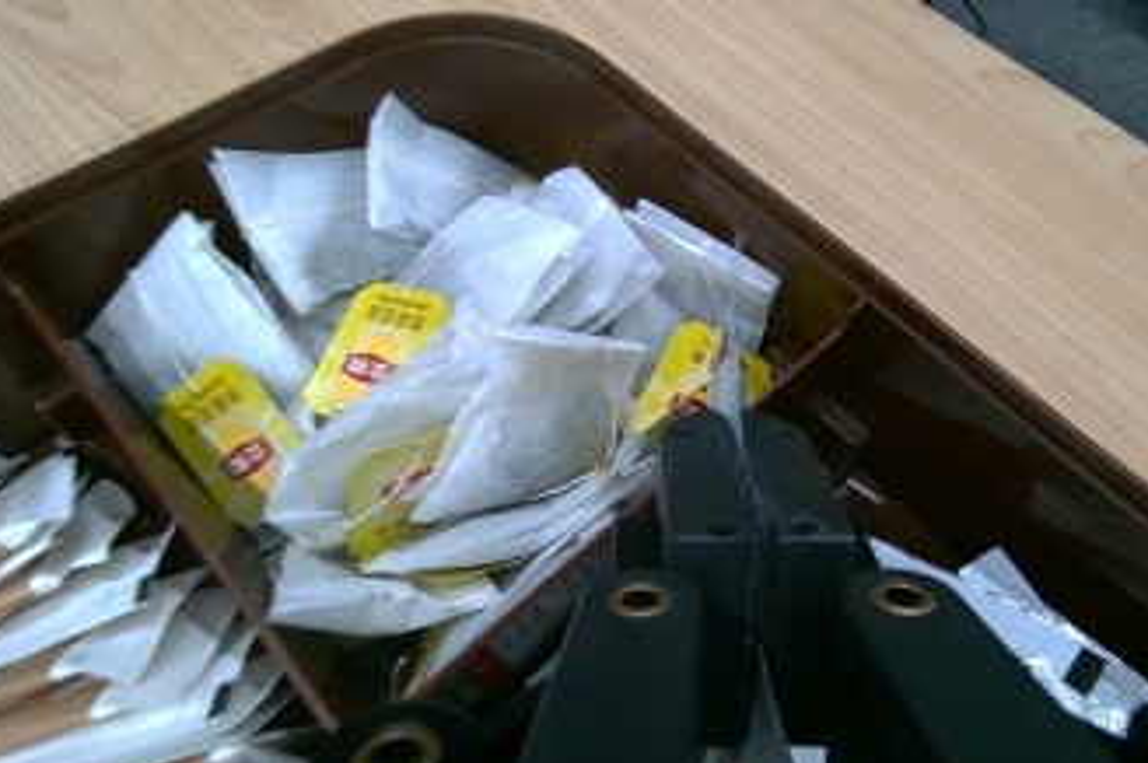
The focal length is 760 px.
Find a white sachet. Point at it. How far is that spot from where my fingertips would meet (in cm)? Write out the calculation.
Where the fingertips would meet: at (724, 464), depth ≈ 11.2 cm
White sachet: at (295, 194), depth ≈ 17.1 cm
Ahead = object depth − fingertip depth = 17.1 − 11.2 = 5.9 cm
Right of the fingertips ≈ -9.2 cm
Down from the fingertips ≈ -5.8 cm
Total distance = √(ahead² + right² + down²) = √(5.9² + (-9.2)² + (-5.8)²) = 12.4 cm
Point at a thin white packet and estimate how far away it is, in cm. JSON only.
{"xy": [432, 169], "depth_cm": 18.7}
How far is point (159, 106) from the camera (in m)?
0.24
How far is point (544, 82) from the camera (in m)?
0.18
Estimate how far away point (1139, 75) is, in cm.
127.7
